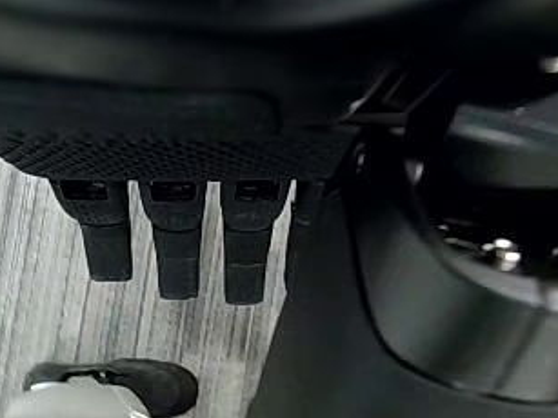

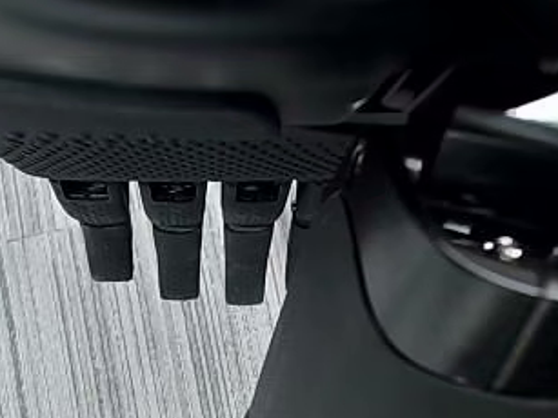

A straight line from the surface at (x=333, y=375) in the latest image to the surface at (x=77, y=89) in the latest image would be 4.5 cm long.
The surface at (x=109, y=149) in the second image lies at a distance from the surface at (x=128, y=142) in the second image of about 0.3 cm.
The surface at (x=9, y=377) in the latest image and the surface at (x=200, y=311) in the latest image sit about 24.8 cm from each other.
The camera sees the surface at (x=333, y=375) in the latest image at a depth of 6.8 cm.
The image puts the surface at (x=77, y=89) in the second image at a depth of 5.9 cm.
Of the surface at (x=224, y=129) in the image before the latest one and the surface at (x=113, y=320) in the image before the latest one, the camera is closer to the surface at (x=224, y=129) in the image before the latest one.
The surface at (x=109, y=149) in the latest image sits 7.5 cm from the camera.
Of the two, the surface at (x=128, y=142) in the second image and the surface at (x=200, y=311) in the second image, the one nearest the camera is the surface at (x=128, y=142) in the second image.
